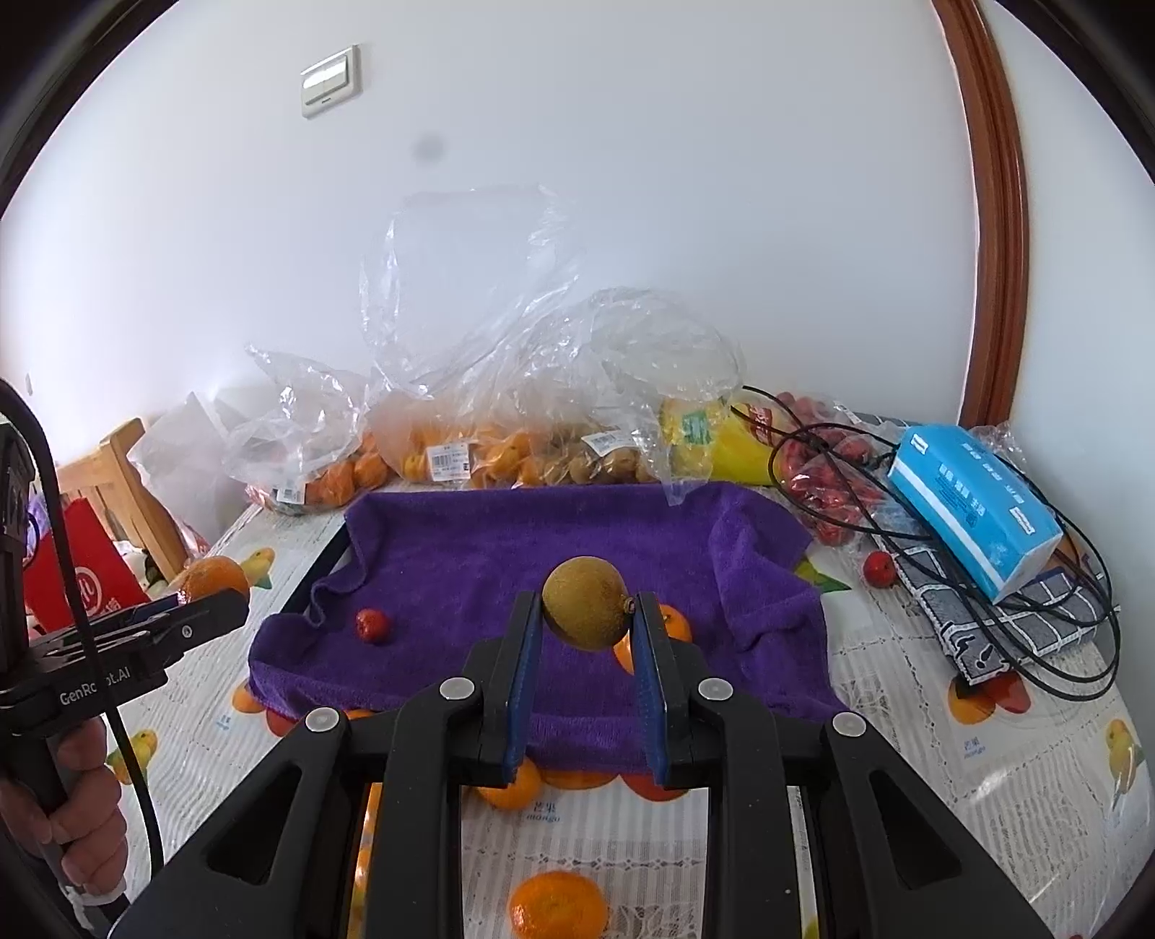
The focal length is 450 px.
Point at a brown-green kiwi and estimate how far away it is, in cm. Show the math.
Position in the image: (587, 604)
Edges: (566, 561), (606, 648)
Size in pixels = √((606 - 566)² + (648 - 561)²) = 96 px
True size ≈ 2.6 cm
Depth = focal length · true size / size in pixels = 450 · 2.6 / 96 = 12.2 cm
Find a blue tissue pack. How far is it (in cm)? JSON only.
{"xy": [948, 503], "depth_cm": 26.0}
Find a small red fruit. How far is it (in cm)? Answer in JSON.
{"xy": [880, 572], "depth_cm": 26.8}
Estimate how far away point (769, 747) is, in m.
0.060
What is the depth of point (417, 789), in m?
0.052
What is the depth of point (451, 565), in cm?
34.4
